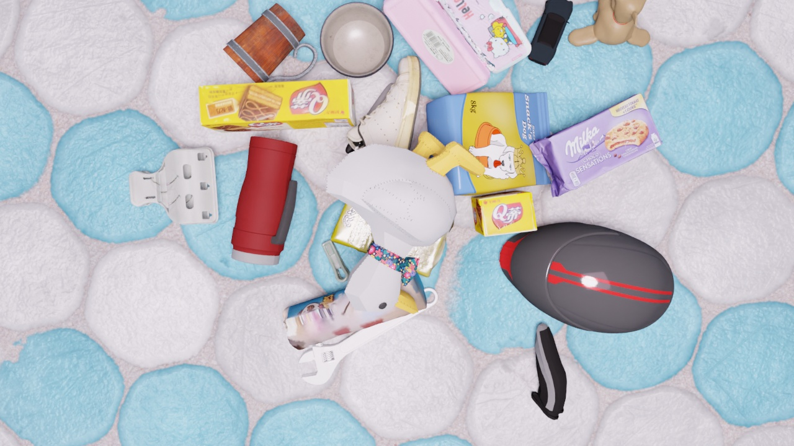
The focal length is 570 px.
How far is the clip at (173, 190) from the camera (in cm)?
94.5
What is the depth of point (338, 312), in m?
0.88
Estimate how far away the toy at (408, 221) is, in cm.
78.8
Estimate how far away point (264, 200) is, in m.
0.88
